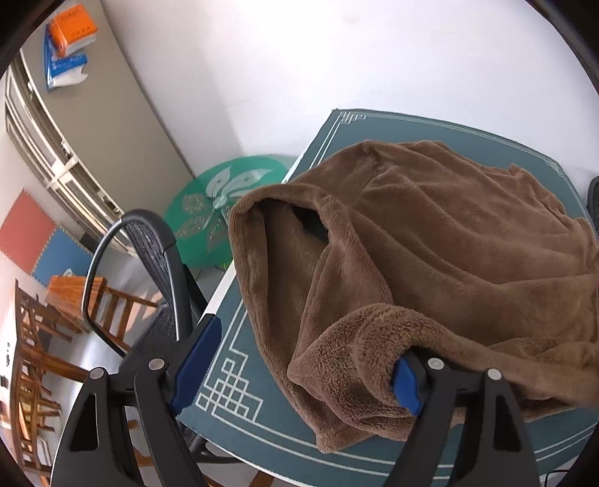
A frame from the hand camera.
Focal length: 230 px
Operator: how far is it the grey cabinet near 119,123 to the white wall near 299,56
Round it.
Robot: ~27 in
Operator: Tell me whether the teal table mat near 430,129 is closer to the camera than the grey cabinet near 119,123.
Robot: yes
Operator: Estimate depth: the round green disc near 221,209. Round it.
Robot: ~25 in
